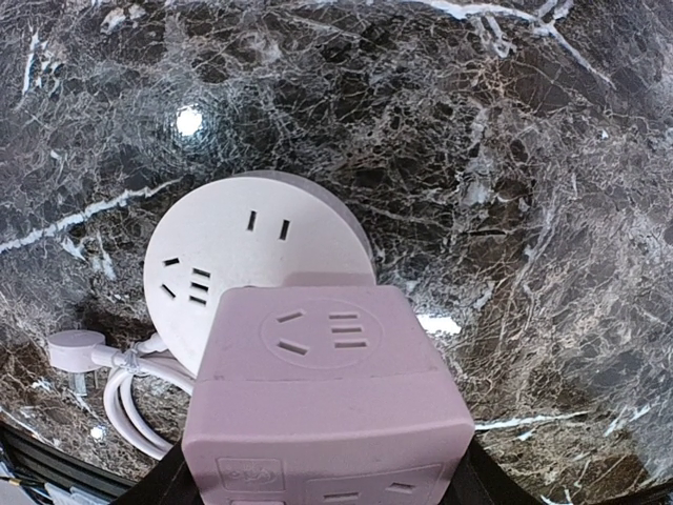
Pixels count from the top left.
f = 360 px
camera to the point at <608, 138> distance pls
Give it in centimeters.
13.4 centimeters
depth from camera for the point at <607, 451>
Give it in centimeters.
18.6 centimeters
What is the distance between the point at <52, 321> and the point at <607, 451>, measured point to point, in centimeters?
41.2 centimeters
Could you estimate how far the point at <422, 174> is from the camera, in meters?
0.150 meters
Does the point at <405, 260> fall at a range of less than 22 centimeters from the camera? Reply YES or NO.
YES
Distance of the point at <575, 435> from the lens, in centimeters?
18.3 centimeters
